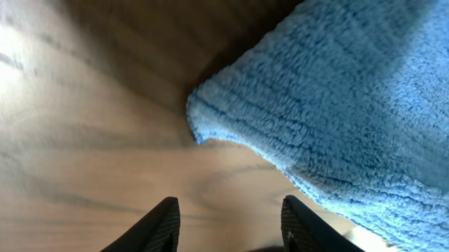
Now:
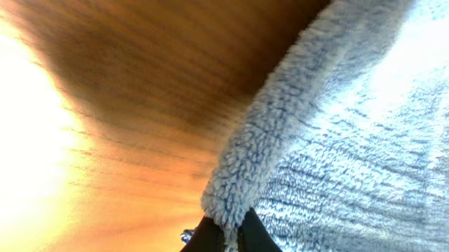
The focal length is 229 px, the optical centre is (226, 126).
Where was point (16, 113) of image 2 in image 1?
out of view
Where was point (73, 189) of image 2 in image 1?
[46, 48]
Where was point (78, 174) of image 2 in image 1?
[56, 21]
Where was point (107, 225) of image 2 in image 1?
[91, 129]
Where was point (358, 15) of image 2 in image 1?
out of view
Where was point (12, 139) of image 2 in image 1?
out of view
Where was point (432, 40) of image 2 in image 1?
out of view
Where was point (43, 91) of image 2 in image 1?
out of view
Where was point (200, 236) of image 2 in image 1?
on the gripper
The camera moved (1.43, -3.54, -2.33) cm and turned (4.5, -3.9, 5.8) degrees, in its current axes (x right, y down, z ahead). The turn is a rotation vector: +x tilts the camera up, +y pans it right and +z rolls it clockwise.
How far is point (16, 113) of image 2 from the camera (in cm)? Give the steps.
Same point in image 1: out of view, so can't triangulate
Depth by eye ≈ 6.3 cm
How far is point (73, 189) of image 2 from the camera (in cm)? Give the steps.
Same point in image 1: (46, 48)
Lens distortion: small
With the camera's turn undone = (46, 48) rotated by (-4.5, 3.9, -5.8) degrees = (68, 87)
Shift in y = 87 - 189 = -102 px
Pixels from centre = 87 - 126 = -39 px
Depth = (focal length · move down - pixels from centre · move ahead) / shift = (229 · (-3.54) - (-39) · (-2.33)) / (-102) = (-810.66 - 90.87) / (-102) = -901.53 / (-102) = 8.8 cm
